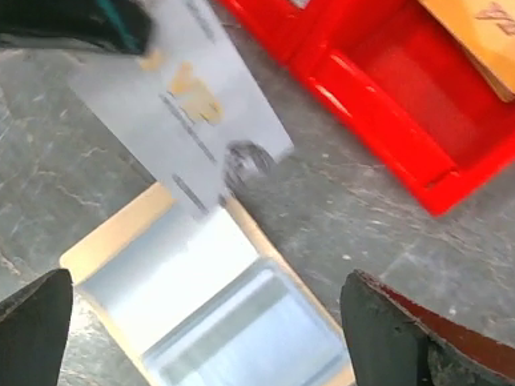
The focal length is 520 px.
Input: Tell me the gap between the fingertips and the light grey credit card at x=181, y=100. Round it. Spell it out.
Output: Seven centimetres.
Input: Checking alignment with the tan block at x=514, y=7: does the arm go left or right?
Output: Right.
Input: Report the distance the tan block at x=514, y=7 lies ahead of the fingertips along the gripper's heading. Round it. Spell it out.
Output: Twenty centimetres.
